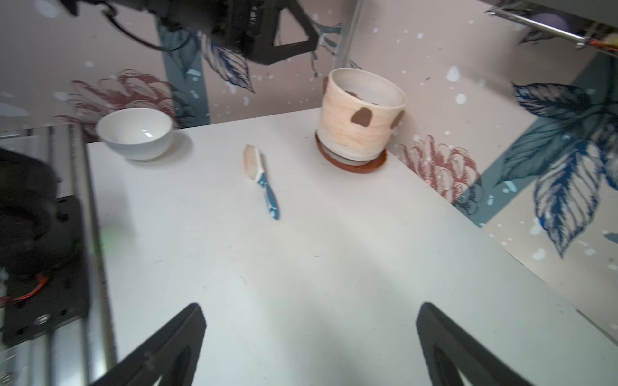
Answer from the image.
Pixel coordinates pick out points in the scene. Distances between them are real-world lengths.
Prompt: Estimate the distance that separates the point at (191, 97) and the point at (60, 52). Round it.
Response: 23 cm.

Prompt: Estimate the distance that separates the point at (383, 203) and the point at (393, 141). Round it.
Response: 28 cm.

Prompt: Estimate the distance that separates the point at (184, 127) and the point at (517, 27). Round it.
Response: 82 cm.

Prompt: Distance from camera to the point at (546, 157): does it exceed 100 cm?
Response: No.

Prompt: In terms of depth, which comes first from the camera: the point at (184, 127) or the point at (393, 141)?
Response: The point at (184, 127).

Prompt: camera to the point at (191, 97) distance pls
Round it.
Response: 58 cm.

